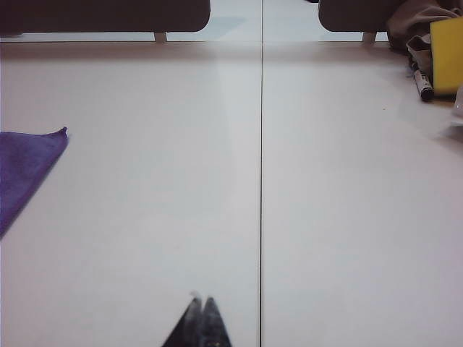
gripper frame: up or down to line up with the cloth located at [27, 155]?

down

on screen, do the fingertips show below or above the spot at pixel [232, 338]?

above

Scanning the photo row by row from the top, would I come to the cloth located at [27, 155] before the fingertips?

yes

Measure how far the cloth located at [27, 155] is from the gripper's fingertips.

33 centimeters

